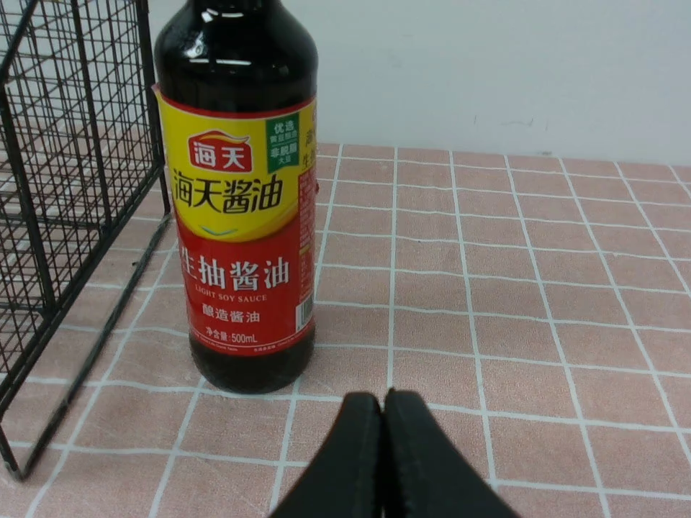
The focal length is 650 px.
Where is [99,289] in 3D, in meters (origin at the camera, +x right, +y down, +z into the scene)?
(-0.145, 0.018, 0.391)

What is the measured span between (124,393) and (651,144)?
1.576 feet

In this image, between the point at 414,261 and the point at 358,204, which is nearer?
the point at 414,261

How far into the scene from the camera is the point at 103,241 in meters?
0.356

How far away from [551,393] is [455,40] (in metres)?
0.312

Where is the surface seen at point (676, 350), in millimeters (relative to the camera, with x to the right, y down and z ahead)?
(192, 53, 374)

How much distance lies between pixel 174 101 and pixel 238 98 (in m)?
0.024

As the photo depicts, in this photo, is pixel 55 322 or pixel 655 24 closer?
pixel 55 322

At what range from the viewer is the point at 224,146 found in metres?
0.235

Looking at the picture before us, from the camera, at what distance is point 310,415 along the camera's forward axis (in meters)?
0.320

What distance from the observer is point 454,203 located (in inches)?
19.82

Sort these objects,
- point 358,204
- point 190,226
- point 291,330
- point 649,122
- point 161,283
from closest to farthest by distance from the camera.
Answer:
point 190,226 → point 291,330 → point 161,283 → point 358,204 → point 649,122

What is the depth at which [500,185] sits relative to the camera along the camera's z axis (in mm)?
533

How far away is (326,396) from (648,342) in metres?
0.195

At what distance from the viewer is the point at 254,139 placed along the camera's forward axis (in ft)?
0.775

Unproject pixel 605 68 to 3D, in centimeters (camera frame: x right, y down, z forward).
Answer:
(21.3, -15.6, 53.6)

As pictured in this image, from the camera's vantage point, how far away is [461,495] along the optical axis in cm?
7.9

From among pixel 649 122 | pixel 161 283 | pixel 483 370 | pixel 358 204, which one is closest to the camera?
pixel 483 370

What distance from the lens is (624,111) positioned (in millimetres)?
556

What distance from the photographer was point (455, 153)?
22.81 inches

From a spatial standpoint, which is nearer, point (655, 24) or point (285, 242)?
point (285, 242)

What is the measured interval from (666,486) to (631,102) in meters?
0.360

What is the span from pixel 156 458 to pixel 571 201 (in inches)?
14.68
